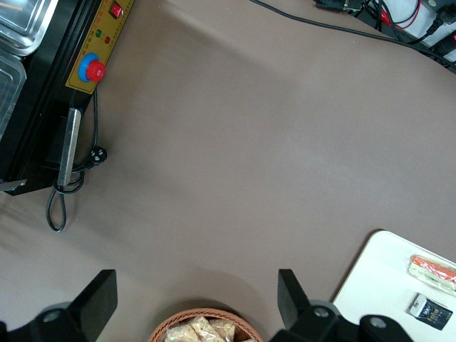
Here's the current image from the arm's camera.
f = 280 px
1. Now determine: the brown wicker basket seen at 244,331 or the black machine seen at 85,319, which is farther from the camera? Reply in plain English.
The brown wicker basket is the more distant one.
